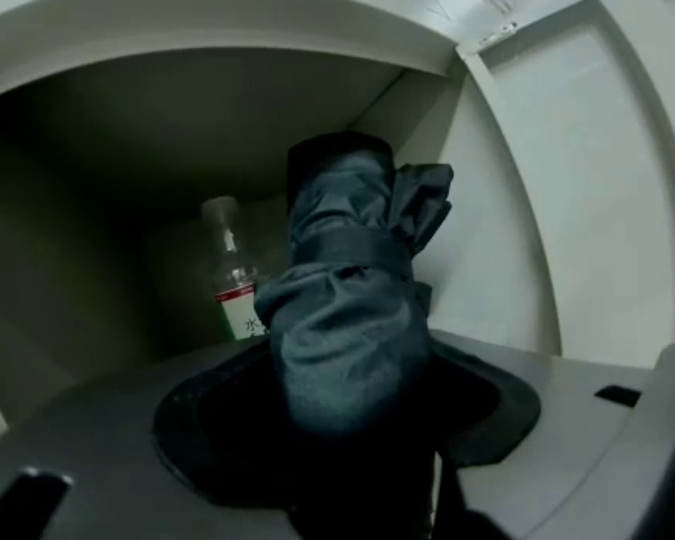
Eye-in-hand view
Is a folded dark umbrella visible? Yes or no? yes
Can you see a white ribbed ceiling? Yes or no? no
